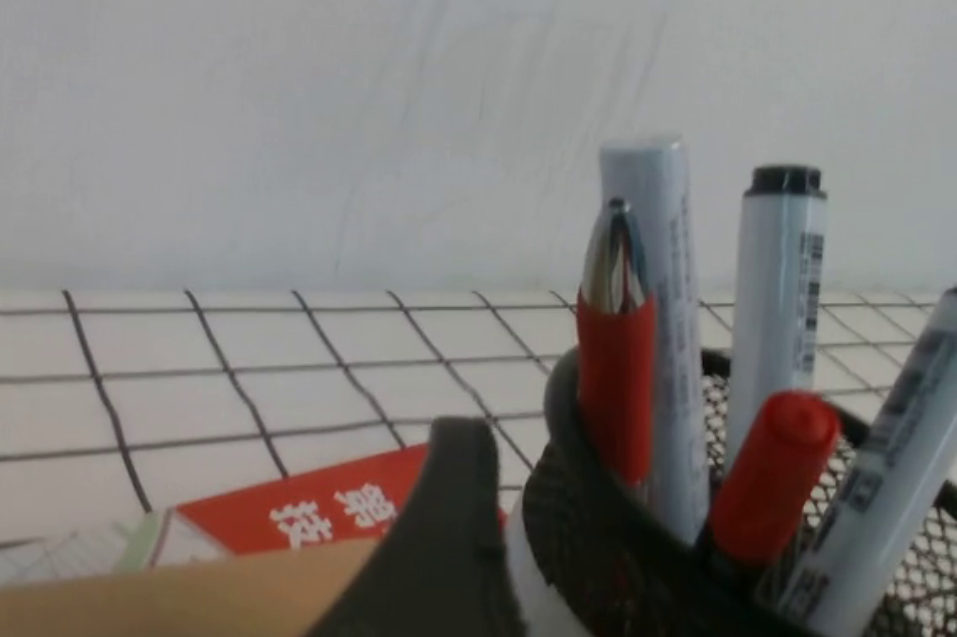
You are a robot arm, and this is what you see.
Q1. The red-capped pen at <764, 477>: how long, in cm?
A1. I make the red-capped pen at <764, 477> about 2.7 cm.

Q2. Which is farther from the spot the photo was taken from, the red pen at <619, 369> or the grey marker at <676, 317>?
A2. The more distant is the grey marker.

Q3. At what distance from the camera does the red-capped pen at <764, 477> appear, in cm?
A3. 14.7 cm or so.

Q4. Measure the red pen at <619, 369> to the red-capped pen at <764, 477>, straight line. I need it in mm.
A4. Around 26 mm, point to point.

